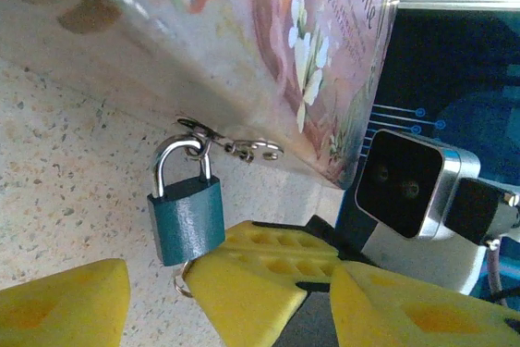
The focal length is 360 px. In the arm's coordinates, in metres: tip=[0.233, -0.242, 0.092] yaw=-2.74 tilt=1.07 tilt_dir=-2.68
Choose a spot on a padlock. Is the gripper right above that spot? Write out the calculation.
Padlock: pixel (188, 216)
Spot straight below the gripper: (35, 196)
Gap right in the picture ≈ 0.015 m
Gap up in the picture ≈ 0.002 m
Picture right, in the arm's axes = (cos(yaw), sin(yaw)) = (cos(-2.74), sin(-2.74)) = (-0.920, -0.391)
Picture up, in the arm's axes = (-sin(yaw), cos(yaw)) = (0.391, -0.920)
Move = gap right · picture right + gap up · picture up = 0.015 · (-0.920, -0.391) + 0.002 · (0.391, -0.920) = (-0.013, -0.008) m
Target = tip + move = (0.233, -0.242) + (-0.013, -0.008) = (0.220, -0.250) m
Length of the move = √((-0.013)² + (-0.008)²) = 0.015 m
Lined up (within 0.02 m)? 0.015 < 0.02, so yes
